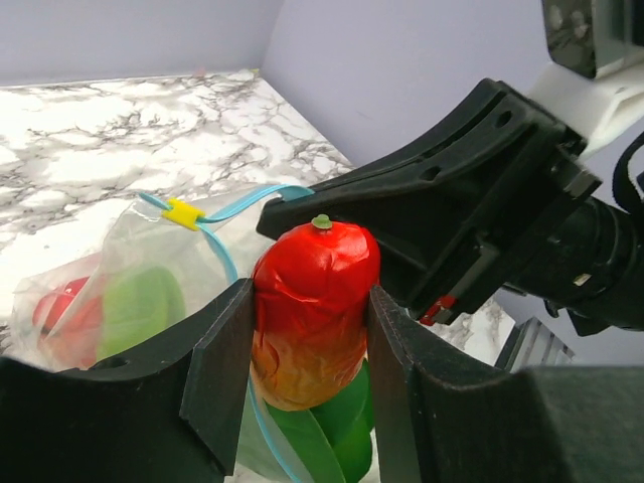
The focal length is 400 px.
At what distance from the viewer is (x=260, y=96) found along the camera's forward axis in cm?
77.3

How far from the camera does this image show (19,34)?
1.590 feet

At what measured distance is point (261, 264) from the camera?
13.6 centimetres

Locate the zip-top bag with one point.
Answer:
(131,292)

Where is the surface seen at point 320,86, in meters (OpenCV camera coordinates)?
(-0.008, -0.320, 0.786)

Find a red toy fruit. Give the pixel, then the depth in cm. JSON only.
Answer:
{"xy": [312, 282], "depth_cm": 12.8}

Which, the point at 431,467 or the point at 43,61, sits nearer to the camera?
the point at 431,467

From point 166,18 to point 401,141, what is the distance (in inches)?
17.26

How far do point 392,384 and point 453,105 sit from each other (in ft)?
2.146

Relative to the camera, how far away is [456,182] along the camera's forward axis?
6.20 inches

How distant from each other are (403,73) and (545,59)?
0.726ft

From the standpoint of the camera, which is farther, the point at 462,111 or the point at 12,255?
the point at 12,255

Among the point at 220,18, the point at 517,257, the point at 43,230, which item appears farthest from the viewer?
the point at 220,18

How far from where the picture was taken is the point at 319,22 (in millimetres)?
736

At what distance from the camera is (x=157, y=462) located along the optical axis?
0.068 metres

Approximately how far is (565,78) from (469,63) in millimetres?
530

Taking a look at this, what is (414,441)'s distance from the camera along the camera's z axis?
6.5 centimetres

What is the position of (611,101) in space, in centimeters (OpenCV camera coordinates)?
(10.0, -5.1, 13.6)

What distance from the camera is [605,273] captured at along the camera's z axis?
18.0cm
